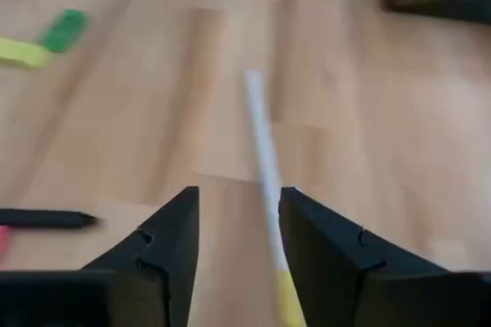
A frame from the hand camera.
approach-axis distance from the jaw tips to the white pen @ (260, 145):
10.5 centimetres.
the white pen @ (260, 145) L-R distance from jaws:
Right: 2.0 centimetres.
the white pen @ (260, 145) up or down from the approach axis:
Down.
